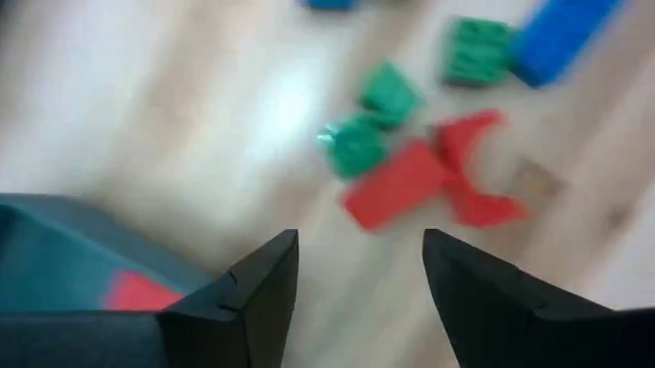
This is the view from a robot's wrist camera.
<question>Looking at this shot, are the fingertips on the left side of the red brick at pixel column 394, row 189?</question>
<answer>yes</answer>
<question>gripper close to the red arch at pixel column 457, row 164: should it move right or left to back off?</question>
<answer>left</answer>
